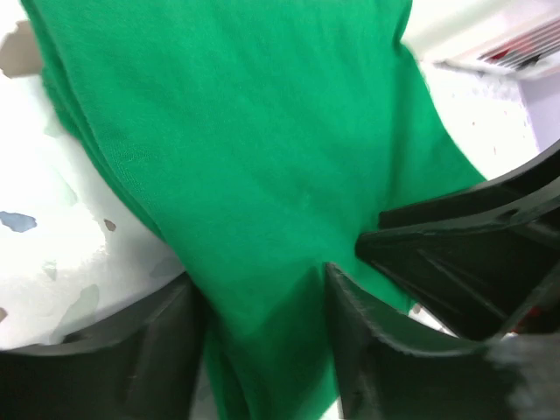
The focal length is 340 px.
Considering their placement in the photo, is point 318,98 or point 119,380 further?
point 318,98

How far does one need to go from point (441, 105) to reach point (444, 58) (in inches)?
1.87

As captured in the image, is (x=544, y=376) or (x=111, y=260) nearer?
(x=544, y=376)

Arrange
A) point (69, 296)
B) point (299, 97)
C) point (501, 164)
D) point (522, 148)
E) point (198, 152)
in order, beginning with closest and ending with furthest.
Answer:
point (69, 296) → point (198, 152) → point (299, 97) → point (501, 164) → point (522, 148)

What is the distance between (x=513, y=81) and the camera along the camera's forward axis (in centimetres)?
50.1

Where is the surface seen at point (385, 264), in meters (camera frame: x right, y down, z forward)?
(0.055, 0.029, 0.188)

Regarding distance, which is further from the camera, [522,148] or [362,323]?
[522,148]

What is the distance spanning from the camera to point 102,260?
12.8 centimetres

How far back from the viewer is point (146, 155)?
125mm

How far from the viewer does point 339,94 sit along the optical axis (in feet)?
0.64

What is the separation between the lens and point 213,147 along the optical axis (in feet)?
0.47

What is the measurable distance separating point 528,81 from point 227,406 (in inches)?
25.11

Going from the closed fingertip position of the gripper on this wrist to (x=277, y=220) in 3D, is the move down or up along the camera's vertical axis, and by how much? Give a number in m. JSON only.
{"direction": "up", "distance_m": 0.021}

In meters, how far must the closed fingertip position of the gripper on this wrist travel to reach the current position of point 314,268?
0.03

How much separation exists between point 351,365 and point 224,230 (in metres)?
0.07

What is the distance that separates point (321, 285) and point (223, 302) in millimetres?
54

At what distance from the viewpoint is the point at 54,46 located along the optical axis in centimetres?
11.3

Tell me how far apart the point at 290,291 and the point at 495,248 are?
8.8 cm

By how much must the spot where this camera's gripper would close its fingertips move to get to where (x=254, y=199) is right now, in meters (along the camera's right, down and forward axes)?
(-0.006, -0.030, 0.005)

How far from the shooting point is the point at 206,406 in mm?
141

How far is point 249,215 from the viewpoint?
0.15 m

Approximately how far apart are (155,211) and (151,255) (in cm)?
2.5

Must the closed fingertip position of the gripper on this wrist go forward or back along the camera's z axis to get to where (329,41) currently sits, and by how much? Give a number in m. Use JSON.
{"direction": "forward", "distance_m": 0.041}

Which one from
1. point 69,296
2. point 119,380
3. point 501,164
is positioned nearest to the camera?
point 119,380

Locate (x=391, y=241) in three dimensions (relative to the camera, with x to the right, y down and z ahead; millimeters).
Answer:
(55, 15, 177)

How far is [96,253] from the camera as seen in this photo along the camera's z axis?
12.7 centimetres

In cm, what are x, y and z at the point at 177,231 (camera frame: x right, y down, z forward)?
(-4.1, 0.7, 12.7)
